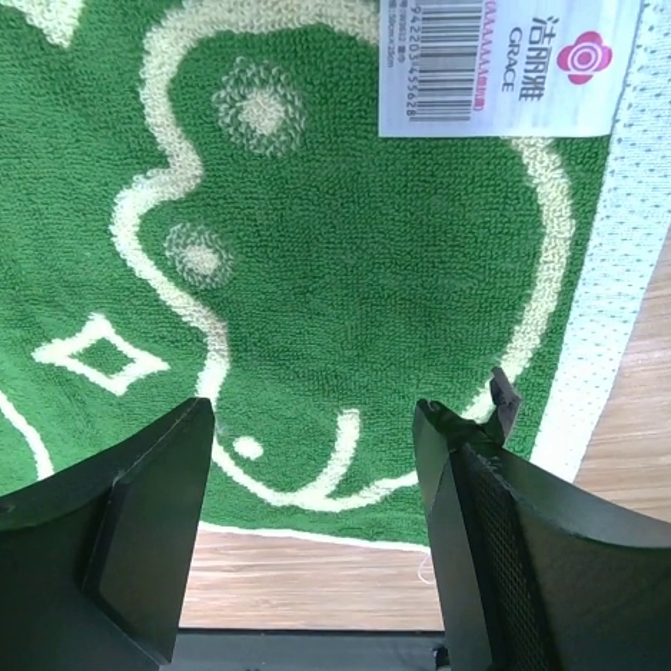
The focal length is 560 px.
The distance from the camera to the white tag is 4 inches.
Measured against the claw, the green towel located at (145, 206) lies left.
